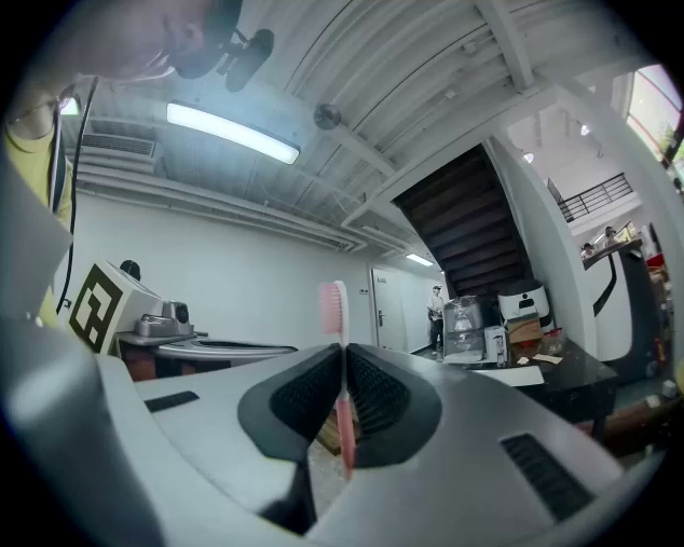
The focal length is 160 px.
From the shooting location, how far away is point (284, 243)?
247.6cm

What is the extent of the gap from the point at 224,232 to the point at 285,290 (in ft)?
3.96

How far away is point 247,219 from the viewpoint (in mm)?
2104

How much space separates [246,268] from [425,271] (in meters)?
4.90

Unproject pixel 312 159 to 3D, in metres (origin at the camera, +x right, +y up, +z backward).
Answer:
(-0.334, 1.271, -1.576)

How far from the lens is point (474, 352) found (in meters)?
1.43

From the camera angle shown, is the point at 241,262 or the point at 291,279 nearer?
the point at 241,262

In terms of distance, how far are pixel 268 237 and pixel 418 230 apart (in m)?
2.24

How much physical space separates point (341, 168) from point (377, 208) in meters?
0.71

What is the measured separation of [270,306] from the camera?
2.12 metres

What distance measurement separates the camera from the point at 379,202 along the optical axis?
197.3 centimetres

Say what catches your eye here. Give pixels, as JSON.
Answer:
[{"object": "toothbrush", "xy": [342, 408]}]

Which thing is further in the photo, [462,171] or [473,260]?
[473,260]

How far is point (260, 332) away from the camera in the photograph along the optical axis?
1.96 metres

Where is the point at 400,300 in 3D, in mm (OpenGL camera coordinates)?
(1413, -654, -3771)

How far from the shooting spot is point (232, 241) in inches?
79.48

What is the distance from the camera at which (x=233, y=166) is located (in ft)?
4.96
